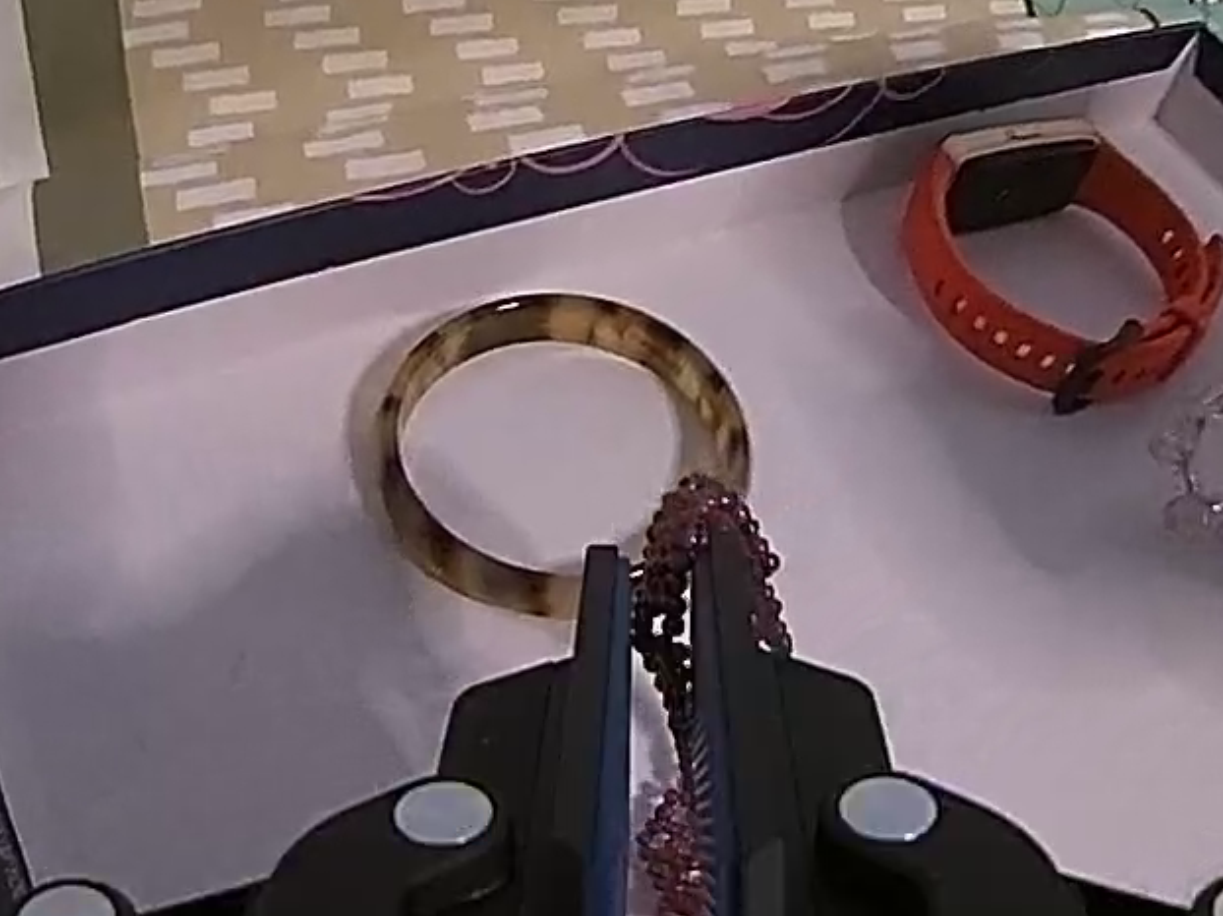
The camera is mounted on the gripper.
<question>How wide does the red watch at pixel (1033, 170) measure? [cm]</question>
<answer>6.6 cm</answer>
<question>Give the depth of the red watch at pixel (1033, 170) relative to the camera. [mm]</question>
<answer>253 mm</answer>
